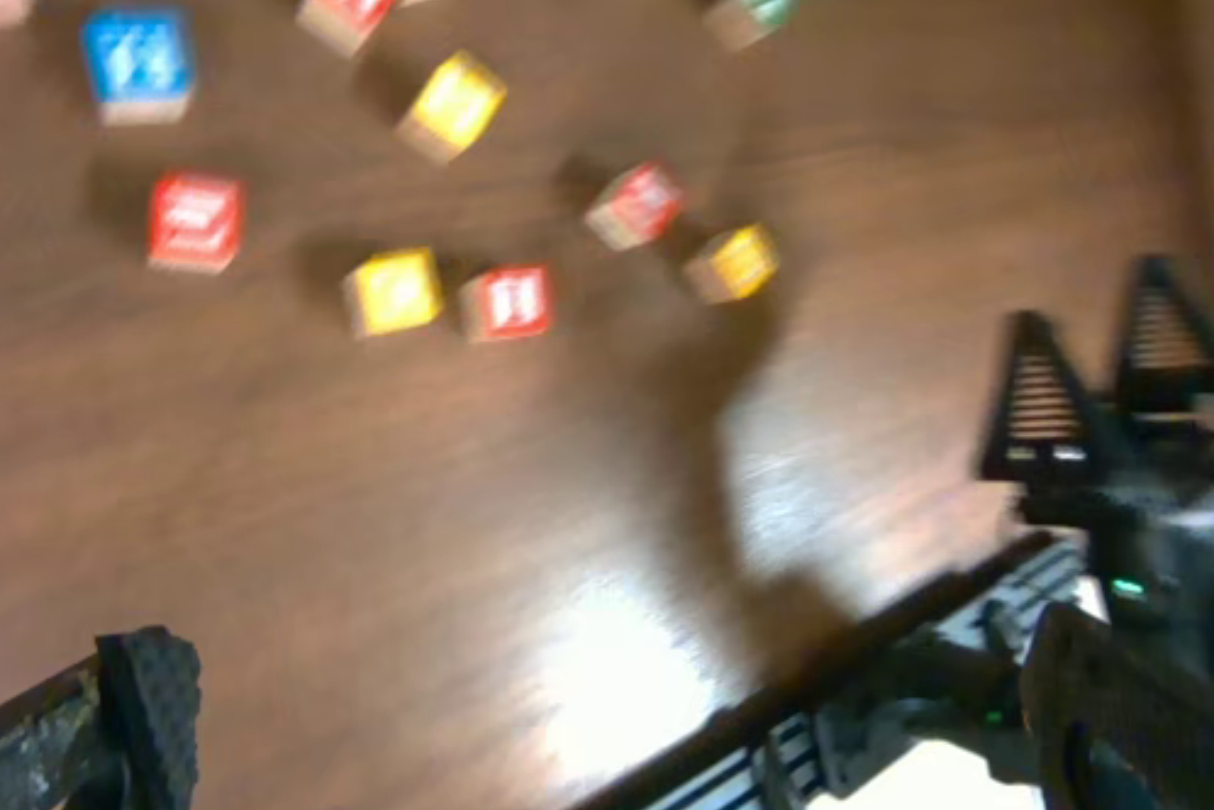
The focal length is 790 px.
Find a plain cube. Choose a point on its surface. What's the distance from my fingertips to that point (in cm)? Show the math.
Where the fingertips would meet: at (578, 667), depth ≈ 9.5 cm
Plain cube: at (198, 201), depth ≈ 31.9 cm
Forward = object depth - fingertip depth = 31.9 - 9.5 = 22.4 cm
Right of the fingertips ≈ -15.6 cm
Down from the fingertips ≈ -10.9 cm
Total distance = √(forward² + right² + down²) = √(22.4² + (-15.6)² + (-10.9)²) = 29.4 cm
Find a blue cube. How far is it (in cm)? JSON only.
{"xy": [132, 35], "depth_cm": 30.7}
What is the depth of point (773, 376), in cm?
50.4
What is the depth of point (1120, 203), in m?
0.700
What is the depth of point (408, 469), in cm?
39.0
